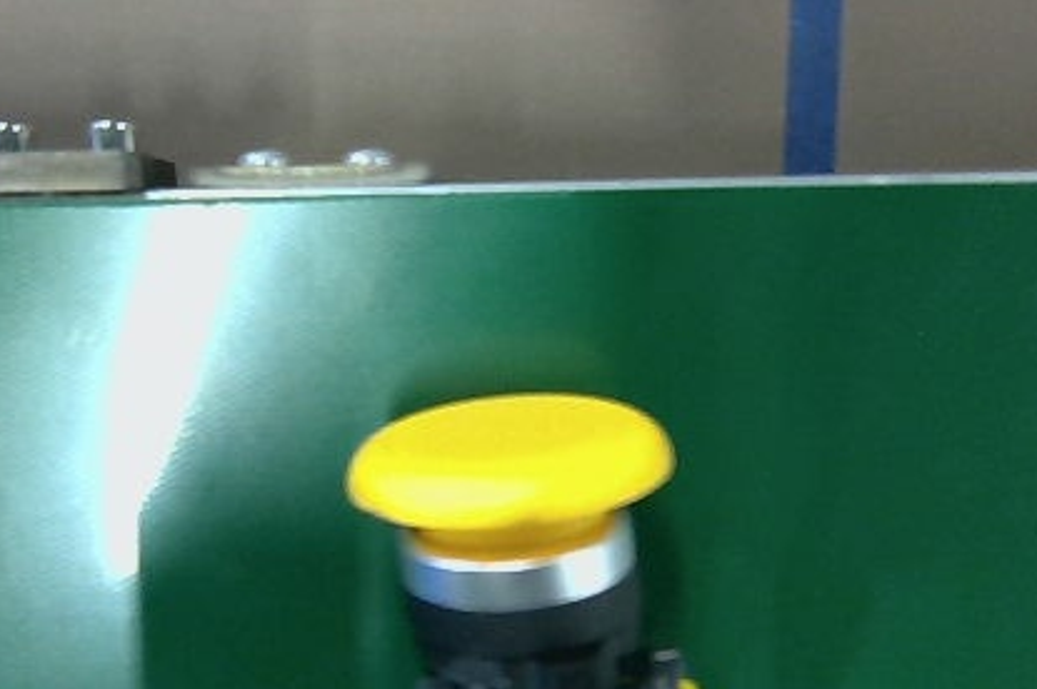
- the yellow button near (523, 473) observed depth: 14.8 cm.
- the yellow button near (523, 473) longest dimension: 4.3 cm.
